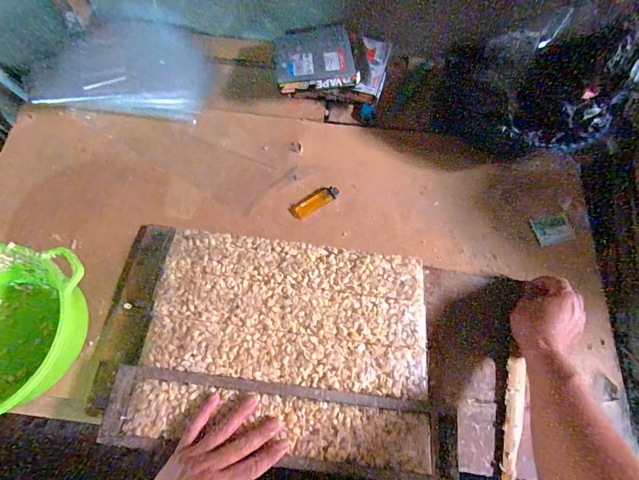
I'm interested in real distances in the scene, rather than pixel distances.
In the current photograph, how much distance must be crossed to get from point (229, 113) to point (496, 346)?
583 mm

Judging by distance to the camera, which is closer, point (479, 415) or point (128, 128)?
point (479, 415)

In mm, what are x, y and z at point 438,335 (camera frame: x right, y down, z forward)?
(172, 137, 473)

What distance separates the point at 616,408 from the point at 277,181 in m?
0.60

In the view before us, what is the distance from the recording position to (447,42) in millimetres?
625

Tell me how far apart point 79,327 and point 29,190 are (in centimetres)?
28.7

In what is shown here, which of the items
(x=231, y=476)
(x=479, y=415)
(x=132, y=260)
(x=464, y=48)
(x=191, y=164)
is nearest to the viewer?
(x=231, y=476)

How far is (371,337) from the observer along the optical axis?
0.44 meters

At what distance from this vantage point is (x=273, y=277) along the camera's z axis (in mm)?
461

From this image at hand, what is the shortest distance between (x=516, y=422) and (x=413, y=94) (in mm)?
571

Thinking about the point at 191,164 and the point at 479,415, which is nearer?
the point at 479,415

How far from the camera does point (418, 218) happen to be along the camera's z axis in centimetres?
54.9

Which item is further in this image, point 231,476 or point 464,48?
point 464,48

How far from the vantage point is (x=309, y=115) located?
0.63 m

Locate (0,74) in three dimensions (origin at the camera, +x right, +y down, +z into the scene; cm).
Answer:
(-83.0, -42.9, 85.2)

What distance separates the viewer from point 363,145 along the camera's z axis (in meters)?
0.61

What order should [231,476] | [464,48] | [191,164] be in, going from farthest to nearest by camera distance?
1. [464,48]
2. [191,164]
3. [231,476]

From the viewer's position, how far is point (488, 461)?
0.42 m

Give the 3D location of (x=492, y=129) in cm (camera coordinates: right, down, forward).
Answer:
(30.9, -19.9, 58.8)

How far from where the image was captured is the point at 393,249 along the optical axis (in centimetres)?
53.0

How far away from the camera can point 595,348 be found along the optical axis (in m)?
0.48

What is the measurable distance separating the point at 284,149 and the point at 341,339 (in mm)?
344

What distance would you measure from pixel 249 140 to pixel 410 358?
44.1 cm
